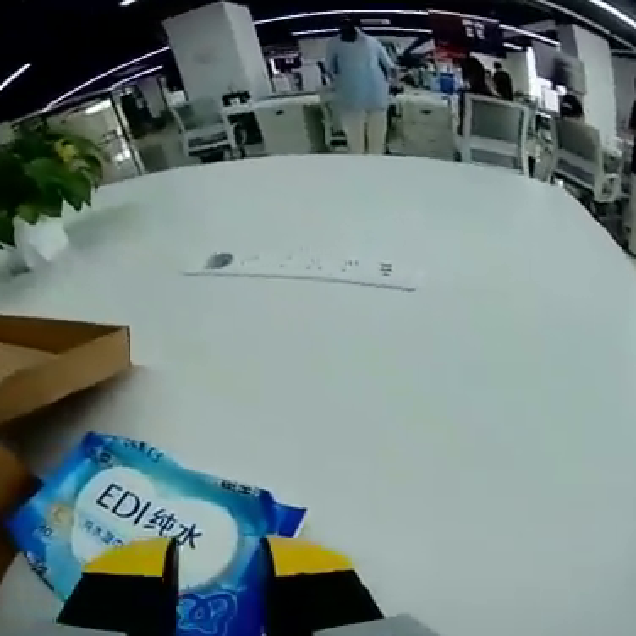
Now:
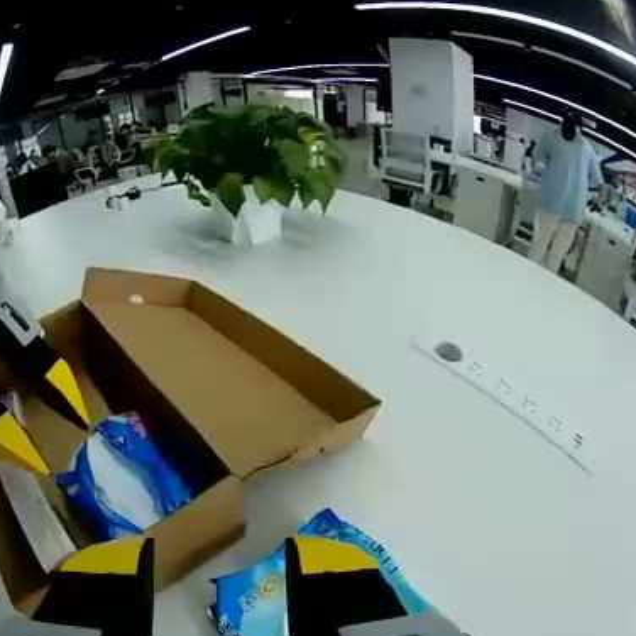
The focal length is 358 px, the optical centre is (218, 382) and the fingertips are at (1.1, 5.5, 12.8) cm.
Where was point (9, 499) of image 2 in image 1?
out of view
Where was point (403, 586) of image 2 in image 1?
[176, 470]
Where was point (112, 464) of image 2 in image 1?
out of view
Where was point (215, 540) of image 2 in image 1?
[16, 497]
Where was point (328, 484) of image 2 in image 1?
[107, 416]
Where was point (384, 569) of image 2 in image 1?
[152, 460]
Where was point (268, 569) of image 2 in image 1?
[47, 500]
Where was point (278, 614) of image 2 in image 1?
[68, 536]
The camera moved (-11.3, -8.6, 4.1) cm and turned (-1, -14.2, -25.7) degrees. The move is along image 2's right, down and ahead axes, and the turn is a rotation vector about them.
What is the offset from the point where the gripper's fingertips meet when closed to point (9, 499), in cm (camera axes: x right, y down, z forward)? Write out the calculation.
Match in image 1: out of view, so can't triangulate
Estimated depth ≈ 22.4 cm
Right of the camera ≈ -15.6 cm
Down from the camera ≈ 8.8 cm
Offset = (right, down, depth) - fingertips = (-15.6, 8.8, 22.4) - (1.1, 5.5, 12.8) = (-16.7, 3.3, 9.6) cm
Between the fingers? no
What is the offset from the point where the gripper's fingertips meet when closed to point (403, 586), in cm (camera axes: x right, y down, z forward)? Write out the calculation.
Match in image 1: (176, 470)
Lens distortion: too large to triangulate
Estimated depth ≈ 17.9 cm
Right of the camera ≈ 11.9 cm
Down from the camera ≈ 13.0 cm
Offset = (right, down, depth) - fingertips = (11.9, 13.0, 17.9) - (1.1, 5.5, 12.8) = (10.8, 7.5, 5.1) cm
Between the fingers? no
